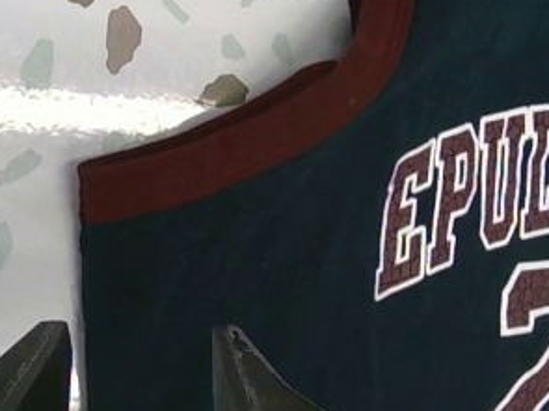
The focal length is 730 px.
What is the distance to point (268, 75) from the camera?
255mm

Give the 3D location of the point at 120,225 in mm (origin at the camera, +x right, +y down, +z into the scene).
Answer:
(-50, 7, 230)

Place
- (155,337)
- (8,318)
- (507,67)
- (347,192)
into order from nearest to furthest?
(8,318), (155,337), (347,192), (507,67)

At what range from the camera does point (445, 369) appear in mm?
316

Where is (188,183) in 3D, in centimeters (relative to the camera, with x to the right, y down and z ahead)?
(-2.8, -0.7, 22.9)

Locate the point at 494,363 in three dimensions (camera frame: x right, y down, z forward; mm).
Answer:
(95, 70, 332)

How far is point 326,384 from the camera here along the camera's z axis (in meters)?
0.28

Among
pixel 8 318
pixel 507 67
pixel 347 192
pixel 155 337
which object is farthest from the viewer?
pixel 507 67

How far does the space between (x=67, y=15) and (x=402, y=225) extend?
0.495 ft

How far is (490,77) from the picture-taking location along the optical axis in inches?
11.89

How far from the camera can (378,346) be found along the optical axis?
0.29 meters

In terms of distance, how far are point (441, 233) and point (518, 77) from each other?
0.236ft

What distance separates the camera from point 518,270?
331 mm

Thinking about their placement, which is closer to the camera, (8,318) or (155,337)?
(8,318)

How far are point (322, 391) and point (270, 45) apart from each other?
0.432 ft

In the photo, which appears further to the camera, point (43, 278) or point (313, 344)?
point (313, 344)

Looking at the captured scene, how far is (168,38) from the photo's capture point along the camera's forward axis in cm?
23.3

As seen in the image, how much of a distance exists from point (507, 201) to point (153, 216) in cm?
16.2

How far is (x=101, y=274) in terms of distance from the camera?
0.755ft

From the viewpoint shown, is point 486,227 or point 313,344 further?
point 486,227

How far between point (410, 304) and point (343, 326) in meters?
0.03

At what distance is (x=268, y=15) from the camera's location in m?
0.25
